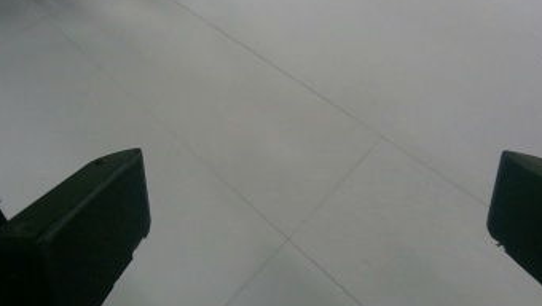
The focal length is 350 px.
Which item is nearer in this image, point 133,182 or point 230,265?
point 133,182

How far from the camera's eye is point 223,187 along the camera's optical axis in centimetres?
22.2

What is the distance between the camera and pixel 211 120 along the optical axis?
0.249 m

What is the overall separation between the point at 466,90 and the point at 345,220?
0.134 meters

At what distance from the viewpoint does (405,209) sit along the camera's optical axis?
8.00 inches

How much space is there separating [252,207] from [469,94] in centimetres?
17.2

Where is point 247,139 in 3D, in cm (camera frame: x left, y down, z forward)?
(1.5, -0.9, 23.7)

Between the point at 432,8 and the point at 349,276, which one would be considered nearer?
the point at 349,276

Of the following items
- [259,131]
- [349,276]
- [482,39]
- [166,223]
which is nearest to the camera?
[349,276]

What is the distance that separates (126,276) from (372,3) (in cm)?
28.1

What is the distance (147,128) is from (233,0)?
14.8cm

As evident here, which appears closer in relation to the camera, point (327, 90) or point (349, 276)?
point (349, 276)

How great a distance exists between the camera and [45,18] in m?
0.325

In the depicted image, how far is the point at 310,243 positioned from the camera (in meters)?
0.199

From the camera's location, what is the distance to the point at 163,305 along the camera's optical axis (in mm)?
191

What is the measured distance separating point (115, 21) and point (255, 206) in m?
0.224

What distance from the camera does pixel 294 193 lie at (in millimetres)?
215

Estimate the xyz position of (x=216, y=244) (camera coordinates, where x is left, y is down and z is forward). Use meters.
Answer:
(0.032, 0.053, 0.204)

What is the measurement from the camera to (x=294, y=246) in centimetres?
19.9

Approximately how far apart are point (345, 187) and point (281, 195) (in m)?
0.040

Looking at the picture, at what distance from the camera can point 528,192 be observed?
78 millimetres

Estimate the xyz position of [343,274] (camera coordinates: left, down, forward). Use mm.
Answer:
(-40, 66, 189)

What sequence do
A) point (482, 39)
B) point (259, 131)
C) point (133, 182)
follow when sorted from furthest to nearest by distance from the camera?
point (482, 39) → point (259, 131) → point (133, 182)
